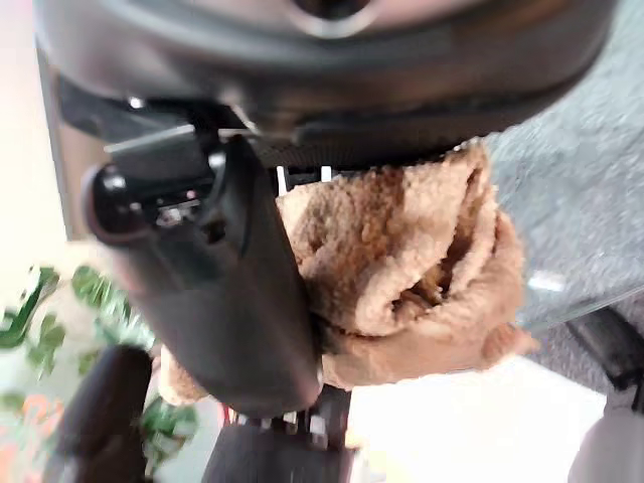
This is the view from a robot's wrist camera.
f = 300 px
How far is the surface at (48,360) from me, looking through this camera in metres?
1.037 m
Tell me the distance between the camera and the surface at (261,292). Answer in metres.
0.065 m
Distance of the surface at (175,302) from the lens in metres?
0.061 m
Estimate the distance from the camera to the surface at (170,302). Answer in metres.
0.061 m
depth of the surface at (289,357)
Answer in metres.
0.080 m
The surface at (278,359) — depth in metres?
0.078 m
Estimate the real-world distance between the surface at (175,302) and the surface at (261,292). Answer in metres.
0.017 m
For this image, determine the depth of the surface at (268,298). Answer in metres.
0.067 m
